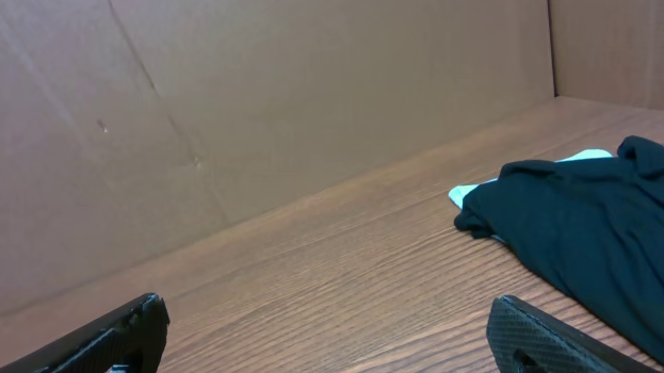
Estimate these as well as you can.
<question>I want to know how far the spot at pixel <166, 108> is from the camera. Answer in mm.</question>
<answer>In camera coordinates, the spot at pixel <166, 108> has a depth of 544 millimetres.</answer>
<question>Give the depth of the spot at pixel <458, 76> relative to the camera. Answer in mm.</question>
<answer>The distance between the lens and the spot at pixel <458, 76> is 621 millimetres.</answer>
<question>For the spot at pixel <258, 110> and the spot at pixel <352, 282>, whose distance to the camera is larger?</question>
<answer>Of the two, the spot at pixel <258, 110> and the spot at pixel <352, 282>, the farther is the spot at pixel <258, 110>.</answer>
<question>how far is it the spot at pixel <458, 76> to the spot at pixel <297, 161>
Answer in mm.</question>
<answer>The direct distance between the spot at pixel <458, 76> and the spot at pixel <297, 161> works out to 327 millimetres.</answer>
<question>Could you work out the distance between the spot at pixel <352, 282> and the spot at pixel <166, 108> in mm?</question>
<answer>The spot at pixel <352, 282> and the spot at pixel <166, 108> sit about 399 millimetres from each other.</answer>
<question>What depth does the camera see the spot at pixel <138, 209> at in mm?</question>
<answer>In this image, the depth of the spot at pixel <138, 209> is roughly 592 millimetres.</answer>
